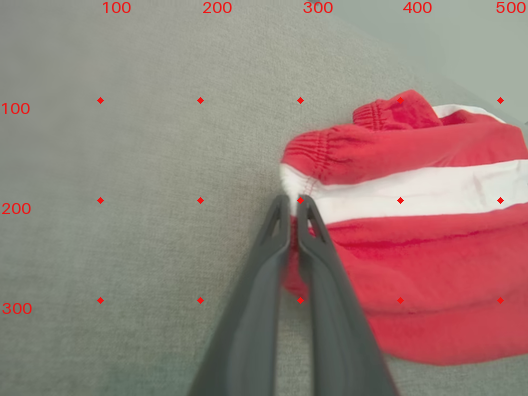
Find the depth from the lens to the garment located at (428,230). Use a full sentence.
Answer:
The camera is separated from the garment located at (428,230) by 0.149 meters.
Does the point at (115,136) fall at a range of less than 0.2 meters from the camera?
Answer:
Yes
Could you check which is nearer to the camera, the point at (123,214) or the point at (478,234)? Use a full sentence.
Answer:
Between the point at (478,234) and the point at (123,214), the nearer to the camera turns out to be the point at (123,214).
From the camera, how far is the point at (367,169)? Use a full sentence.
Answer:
The camera sees the point at (367,169) at a depth of 0.131 meters.
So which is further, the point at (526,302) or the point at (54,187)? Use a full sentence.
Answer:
Comparing the point at (54,187) and the point at (526,302), the more distant object is the point at (526,302).
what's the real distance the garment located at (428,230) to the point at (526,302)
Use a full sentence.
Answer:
The real-world distance between the garment located at (428,230) and the point at (526,302) is approximately 0.097 meters.
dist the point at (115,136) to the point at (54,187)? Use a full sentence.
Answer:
Measured in 3D, the distance from the point at (115,136) to the point at (54,187) is 0.036 meters.
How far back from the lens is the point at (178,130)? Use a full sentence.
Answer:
The point at (178,130) lies at roughly 0.151 meters from the camera.
